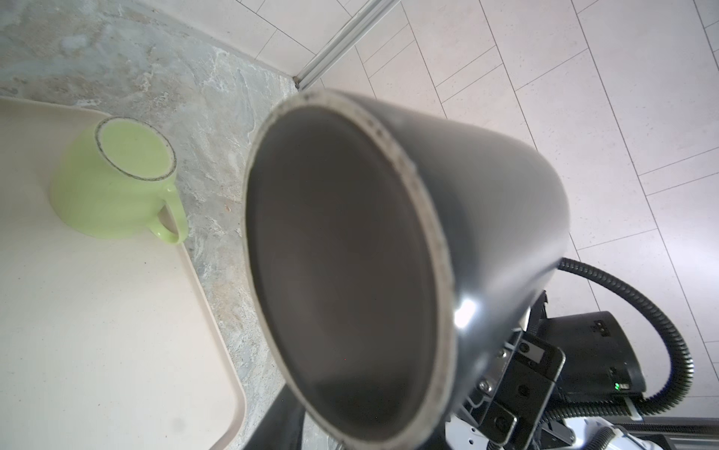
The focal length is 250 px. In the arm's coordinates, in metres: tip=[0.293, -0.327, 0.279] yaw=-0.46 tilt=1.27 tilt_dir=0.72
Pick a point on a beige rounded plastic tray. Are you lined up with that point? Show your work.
Beige rounded plastic tray: at (118, 374)
Spot straight below the gripper: (117, 415)
Error right in the image ≈ -0.012 m
Error up in the image ≈ 0.031 m
Image right, in the arm's axes = (cos(yaw), sin(yaw)) = (cos(-0.46), sin(-0.46)) = (0.896, -0.444)
Image up, in the arm's axes = (-sin(yaw), cos(yaw)) = (0.444, 0.896)
Move = error right × image right + error up × image up = -0.012 × (0.896, -0.444) + 0.031 × (0.444, 0.896) = (0.003, 0.033) m
Goal = tip + move = (0.293, -0.327) + (0.003, 0.033) = (0.296, -0.294) m
Length of the move = √(0.003² + 0.033²) = 0.033 m
Lined up (within 0.02 m)? 0.033 ≥ 0.02, so no
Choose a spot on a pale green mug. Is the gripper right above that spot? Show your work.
Pale green mug: at (113, 188)
Spot straight below the gripper: (117, 415)
Error right in the image ≈ -0.088 m
Error up in the image ≈ 0.143 m
Image right, in the arm's axes = (cos(yaw), sin(yaw)) = (cos(-0.46), sin(-0.46)) = (0.896, -0.444)
Image up, in the arm's axes = (-sin(yaw), cos(yaw)) = (0.444, 0.896)
Move = error right × image right + error up × image up = -0.088 × (0.896, -0.444) + 0.143 × (0.444, 0.896) = (-0.015, 0.167) m
Goal = tip + move = (0.293, -0.327) + (-0.015, 0.167) = (0.278, -0.160) m
Length of the move = √((-0.015)² + 0.167²) = 0.168 m
Lined up (within 0.02 m)? 0.168 ≥ 0.02, so no
